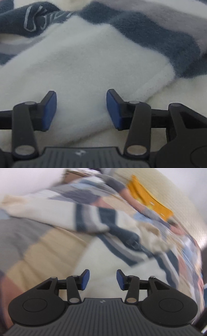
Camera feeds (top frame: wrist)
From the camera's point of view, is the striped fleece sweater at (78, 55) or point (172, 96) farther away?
The striped fleece sweater at (78, 55).
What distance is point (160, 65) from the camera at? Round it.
Roughly 17 centimetres.
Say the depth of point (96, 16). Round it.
Roughly 23 centimetres.
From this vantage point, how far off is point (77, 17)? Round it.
Roughly 24 centimetres.
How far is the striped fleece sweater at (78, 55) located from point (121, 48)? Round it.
Roughly 4 centimetres.
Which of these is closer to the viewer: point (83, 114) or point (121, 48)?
Point (83, 114).
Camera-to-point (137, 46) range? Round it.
Roughly 18 centimetres.
